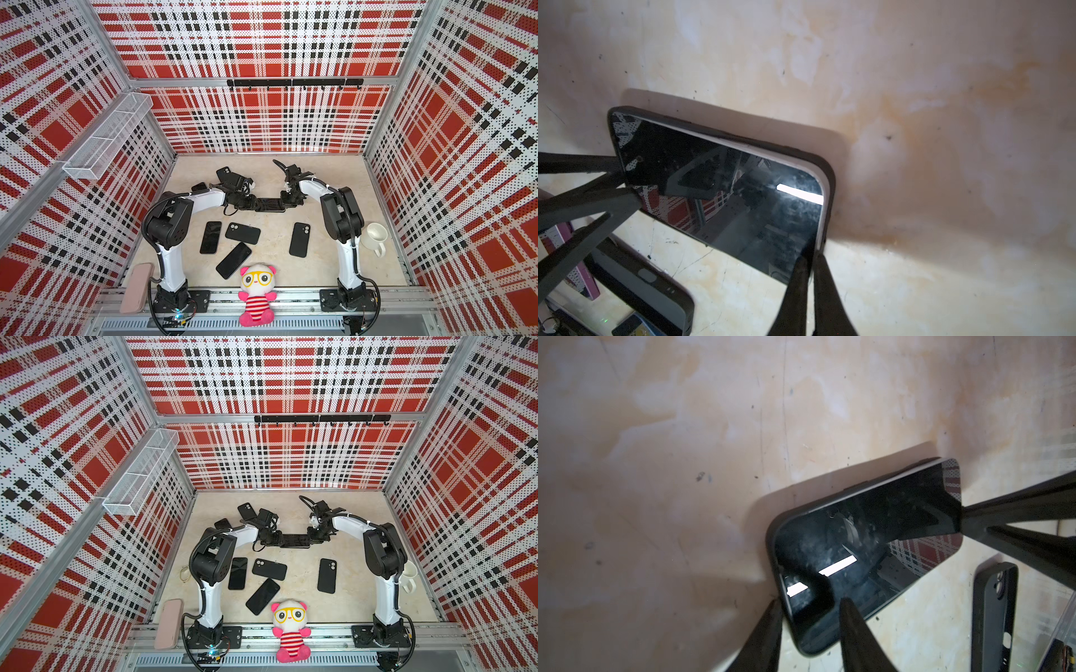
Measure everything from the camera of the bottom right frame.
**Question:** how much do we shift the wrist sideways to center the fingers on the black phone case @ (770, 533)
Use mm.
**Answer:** 18 mm left

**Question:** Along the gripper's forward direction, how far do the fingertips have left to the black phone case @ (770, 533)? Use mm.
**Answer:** ~12 mm

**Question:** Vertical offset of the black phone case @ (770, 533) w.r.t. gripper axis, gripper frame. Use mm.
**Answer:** 35 mm up

